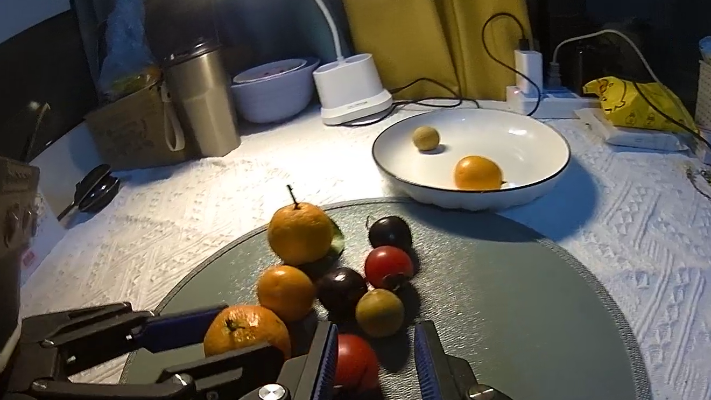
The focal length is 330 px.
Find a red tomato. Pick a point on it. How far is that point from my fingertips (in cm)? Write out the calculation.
Where the fingertips would meet: pixel (379, 335), depth ≈ 12.9 cm
Red tomato: pixel (387, 264), depth ≈ 18.1 cm
Ahead = object depth − fingertip depth = 18.1 − 12.9 = 5.2 cm
Right of the fingertips ≈ 0.5 cm
Down from the fingertips ≈ -2.6 cm
Total distance = √(ahead² + right² + down²) = √(5.2² + 0.5² + (-2.6)²) = 5.8 cm
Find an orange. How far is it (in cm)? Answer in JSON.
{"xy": [240, 324], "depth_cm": 14.1}
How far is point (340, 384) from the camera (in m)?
0.134
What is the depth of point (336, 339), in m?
0.112
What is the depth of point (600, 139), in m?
0.307
